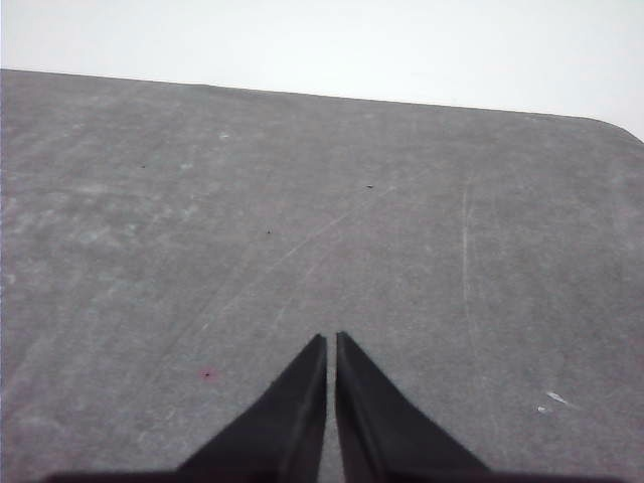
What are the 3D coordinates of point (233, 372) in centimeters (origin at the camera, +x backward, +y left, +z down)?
(-25.4, 5.4, 7.4)

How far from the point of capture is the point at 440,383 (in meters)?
0.258

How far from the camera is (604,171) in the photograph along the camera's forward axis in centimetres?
52.8

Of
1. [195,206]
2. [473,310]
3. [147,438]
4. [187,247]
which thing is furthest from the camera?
[195,206]

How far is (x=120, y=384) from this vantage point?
242 millimetres

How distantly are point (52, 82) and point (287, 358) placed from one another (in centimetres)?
62.0

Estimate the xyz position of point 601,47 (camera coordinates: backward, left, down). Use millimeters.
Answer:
(-631, -374, -266)

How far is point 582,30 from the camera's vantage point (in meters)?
0.622

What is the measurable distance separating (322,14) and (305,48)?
51 mm

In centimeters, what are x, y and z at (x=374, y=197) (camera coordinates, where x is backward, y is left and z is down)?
(-43.7, -4.2, -4.1)

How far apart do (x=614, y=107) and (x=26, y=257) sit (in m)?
0.754

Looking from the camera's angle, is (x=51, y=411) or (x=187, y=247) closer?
(x=51, y=411)

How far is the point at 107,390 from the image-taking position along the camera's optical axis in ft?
0.783

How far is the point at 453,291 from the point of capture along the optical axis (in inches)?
12.87

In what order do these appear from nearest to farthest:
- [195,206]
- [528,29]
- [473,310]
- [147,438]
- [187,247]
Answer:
[147,438] < [473,310] < [187,247] < [195,206] < [528,29]

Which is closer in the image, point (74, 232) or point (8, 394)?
point (8, 394)

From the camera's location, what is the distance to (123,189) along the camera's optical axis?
1.358 ft

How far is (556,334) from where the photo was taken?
0.298 m

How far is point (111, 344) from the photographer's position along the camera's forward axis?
0.264 metres

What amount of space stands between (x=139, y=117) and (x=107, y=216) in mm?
241

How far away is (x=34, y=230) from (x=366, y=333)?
0.874ft

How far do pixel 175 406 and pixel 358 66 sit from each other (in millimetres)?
561

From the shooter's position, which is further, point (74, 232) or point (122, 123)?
point (122, 123)
